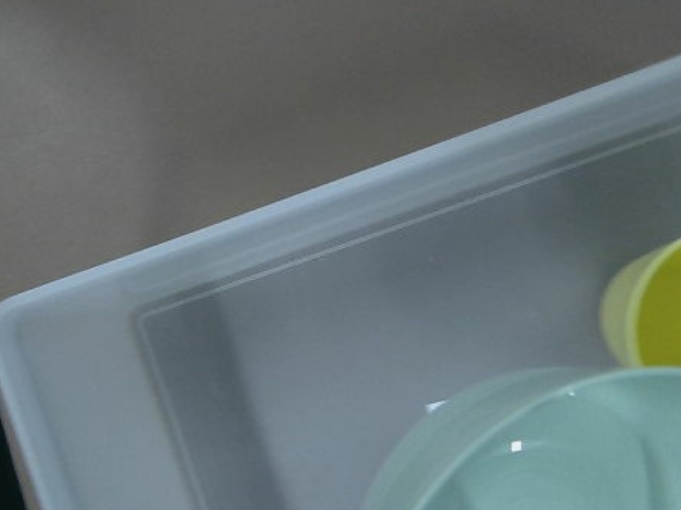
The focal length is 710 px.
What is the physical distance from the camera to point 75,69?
0.383 meters

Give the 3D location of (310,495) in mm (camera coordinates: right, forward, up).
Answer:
(-16, 368, -125)

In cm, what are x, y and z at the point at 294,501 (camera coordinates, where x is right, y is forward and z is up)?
(-2.4, 36.8, -12.9)

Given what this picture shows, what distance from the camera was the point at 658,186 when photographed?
1.188ft

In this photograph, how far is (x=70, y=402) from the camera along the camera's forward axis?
0.378 metres

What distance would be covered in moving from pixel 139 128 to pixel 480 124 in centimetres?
18.1

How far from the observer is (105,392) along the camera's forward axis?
37.7cm

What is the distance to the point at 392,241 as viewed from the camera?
370 mm

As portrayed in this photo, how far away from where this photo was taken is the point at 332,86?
1.227 ft

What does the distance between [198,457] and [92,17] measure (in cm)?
24.6

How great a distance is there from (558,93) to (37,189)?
0.924 ft

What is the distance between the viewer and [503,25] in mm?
370

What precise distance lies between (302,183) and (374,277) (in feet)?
0.205

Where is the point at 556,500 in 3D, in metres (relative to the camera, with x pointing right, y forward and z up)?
(0.066, 0.218, -0.075)

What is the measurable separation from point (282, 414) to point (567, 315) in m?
0.154

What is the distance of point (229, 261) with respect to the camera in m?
0.372

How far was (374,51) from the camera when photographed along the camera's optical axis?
37.3cm

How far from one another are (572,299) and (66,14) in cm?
31.0
